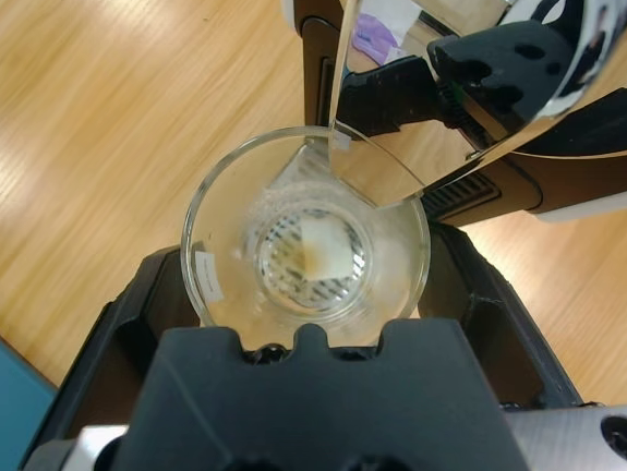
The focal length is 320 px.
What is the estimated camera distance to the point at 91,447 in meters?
0.049

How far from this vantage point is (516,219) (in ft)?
0.702

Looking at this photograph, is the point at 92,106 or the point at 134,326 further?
the point at 92,106

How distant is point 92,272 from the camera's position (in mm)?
205

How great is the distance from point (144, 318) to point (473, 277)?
0.086m

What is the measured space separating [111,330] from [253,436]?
0.165ft

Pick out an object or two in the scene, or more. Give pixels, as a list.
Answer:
- glass (306, 238)
- chrome spout (362, 117)

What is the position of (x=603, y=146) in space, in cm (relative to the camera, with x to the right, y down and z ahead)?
(5.8, -1.8, 6.6)

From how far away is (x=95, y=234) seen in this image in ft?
0.680

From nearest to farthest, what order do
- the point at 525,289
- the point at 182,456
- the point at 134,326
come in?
the point at 182,456 < the point at 134,326 < the point at 525,289

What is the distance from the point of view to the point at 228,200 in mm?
102

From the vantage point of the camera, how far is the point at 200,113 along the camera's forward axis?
0.713ft

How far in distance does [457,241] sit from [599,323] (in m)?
0.187

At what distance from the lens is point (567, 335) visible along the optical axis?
0.206 m

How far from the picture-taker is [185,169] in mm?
213

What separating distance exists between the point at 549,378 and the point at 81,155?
26.1 cm

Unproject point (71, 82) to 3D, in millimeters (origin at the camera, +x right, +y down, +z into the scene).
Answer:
(-160, -101, 218)

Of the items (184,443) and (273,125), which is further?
(273,125)
